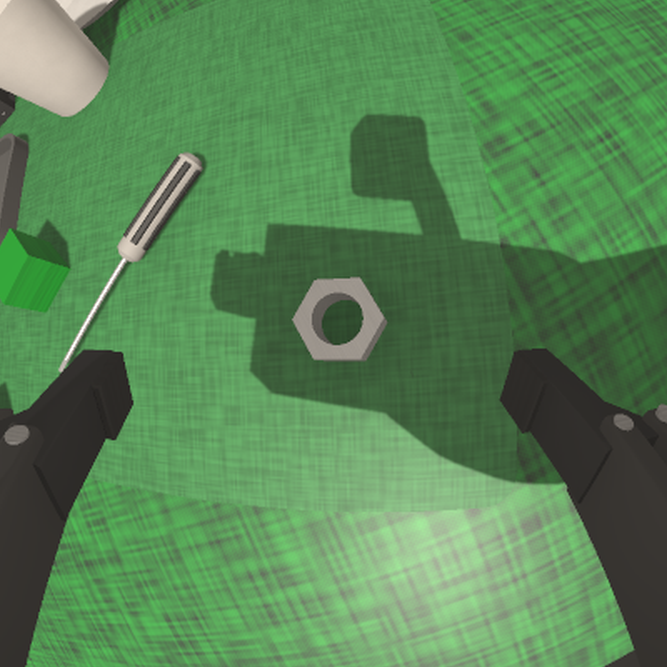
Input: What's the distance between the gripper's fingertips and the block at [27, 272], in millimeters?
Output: 205 mm.
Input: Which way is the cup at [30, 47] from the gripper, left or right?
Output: Left.
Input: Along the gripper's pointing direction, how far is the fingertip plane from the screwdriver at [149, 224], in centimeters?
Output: 12.6 cm.
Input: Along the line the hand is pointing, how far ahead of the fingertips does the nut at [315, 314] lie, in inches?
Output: 3.0 in.
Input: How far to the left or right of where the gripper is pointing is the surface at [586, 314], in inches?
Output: Right: 4.7 in.
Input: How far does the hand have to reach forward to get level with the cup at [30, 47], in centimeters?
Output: 16.7 cm.
